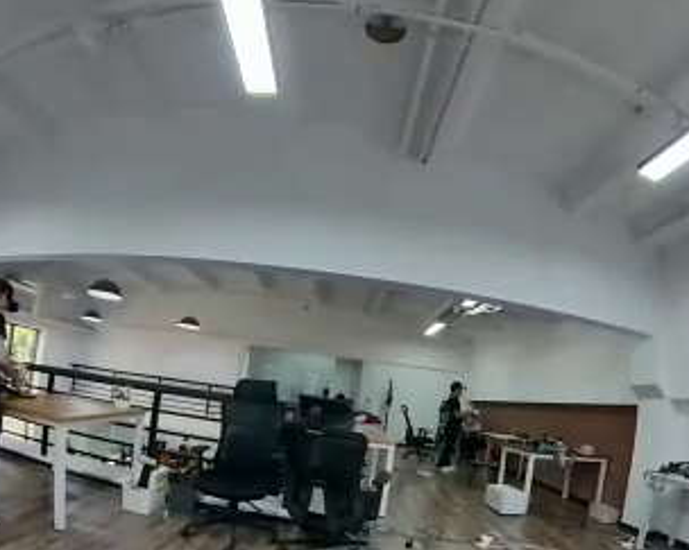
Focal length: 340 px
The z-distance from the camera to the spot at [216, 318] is 5.314 m.
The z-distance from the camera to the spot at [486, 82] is 2.473 m.
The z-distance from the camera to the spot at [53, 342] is 5.276 m.
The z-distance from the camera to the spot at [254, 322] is 5.292 m.
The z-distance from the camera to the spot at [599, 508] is 2.875 m.
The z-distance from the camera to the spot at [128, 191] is 3.219 m.
